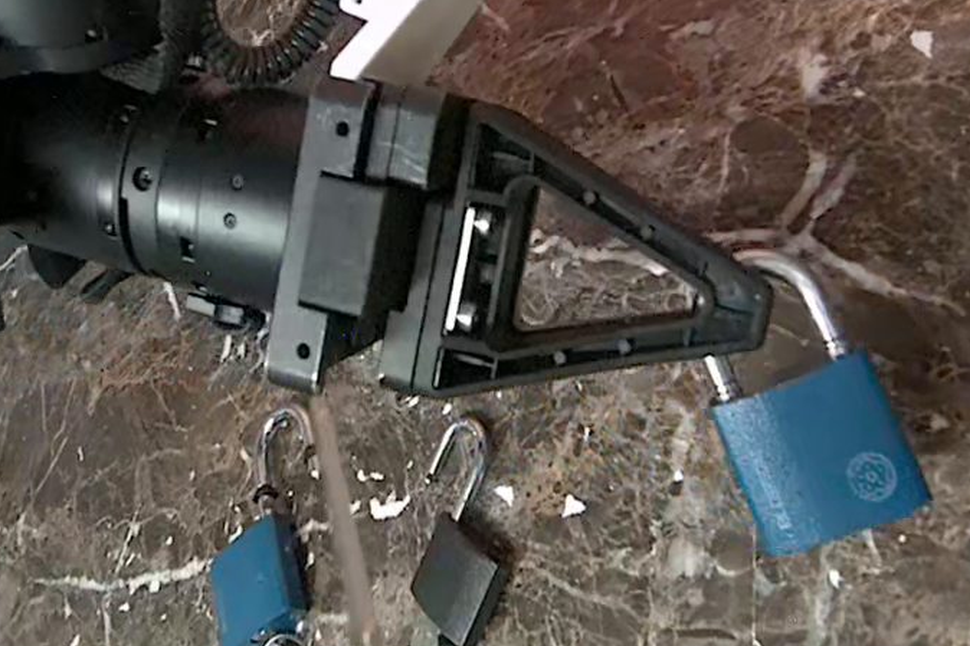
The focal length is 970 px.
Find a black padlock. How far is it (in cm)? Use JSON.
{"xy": [459, 577], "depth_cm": 31.6}
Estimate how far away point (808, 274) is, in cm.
26.8
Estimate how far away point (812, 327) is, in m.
0.265
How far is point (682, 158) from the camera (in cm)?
31.2
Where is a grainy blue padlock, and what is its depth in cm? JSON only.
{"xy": [815, 439], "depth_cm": 22.8}
